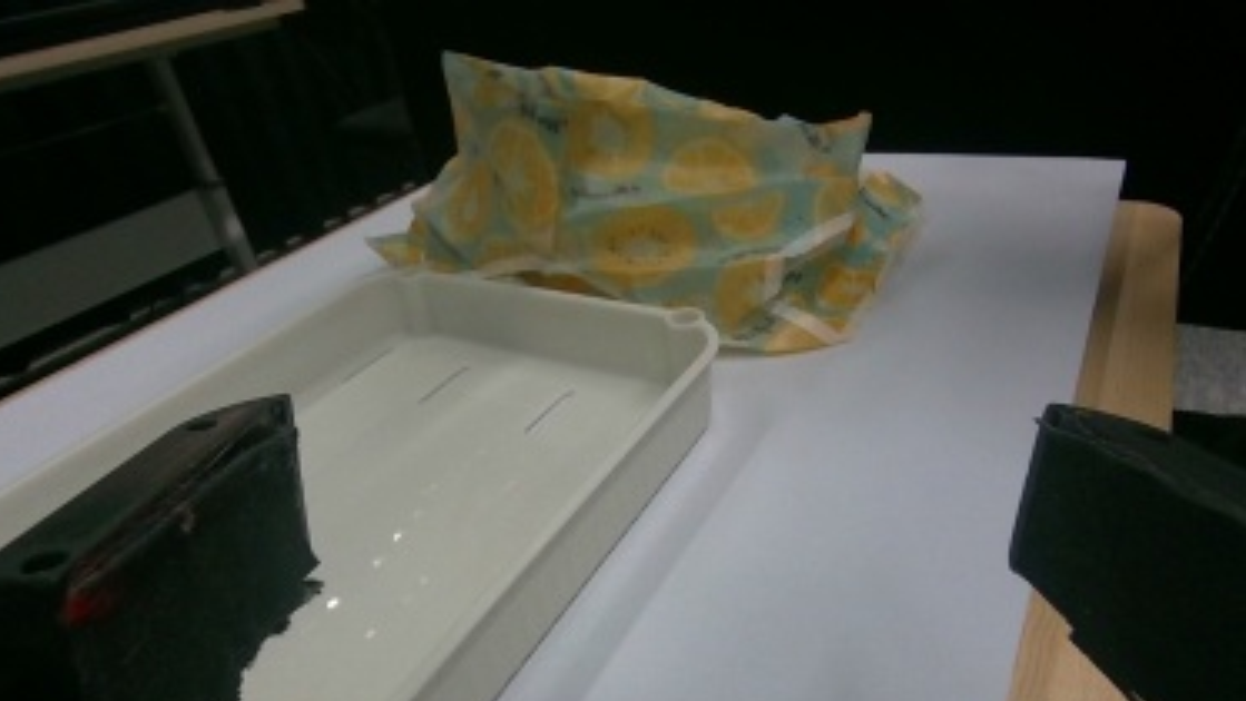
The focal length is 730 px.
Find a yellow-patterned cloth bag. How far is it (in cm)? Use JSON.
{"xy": [623, 191], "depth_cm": 32.9}
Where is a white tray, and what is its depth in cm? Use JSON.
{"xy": [506, 402], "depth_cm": 33.2}
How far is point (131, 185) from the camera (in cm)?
156.8
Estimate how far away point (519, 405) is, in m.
0.329
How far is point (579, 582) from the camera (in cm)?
23.6
